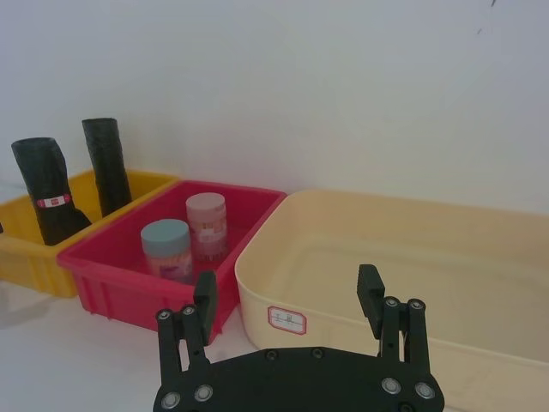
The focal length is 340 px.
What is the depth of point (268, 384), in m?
0.105
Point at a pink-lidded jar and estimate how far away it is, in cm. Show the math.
Location: (207, 212)
Edges: (205, 193), (210, 260)
Apparent size = sqrt((210 - 205)^2 + (260 - 193)^2) = 67 px
Real size: about 8.7 cm
Distance from the camera = focal length * real size / apparent size = 340 * 8.7 / 67 = 44.1 cm
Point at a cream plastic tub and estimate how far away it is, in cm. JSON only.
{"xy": [475, 262], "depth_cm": 43.2}
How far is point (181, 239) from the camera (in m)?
0.346
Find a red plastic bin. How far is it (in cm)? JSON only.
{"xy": [117, 287], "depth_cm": 32.2}
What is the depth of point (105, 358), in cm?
31.5
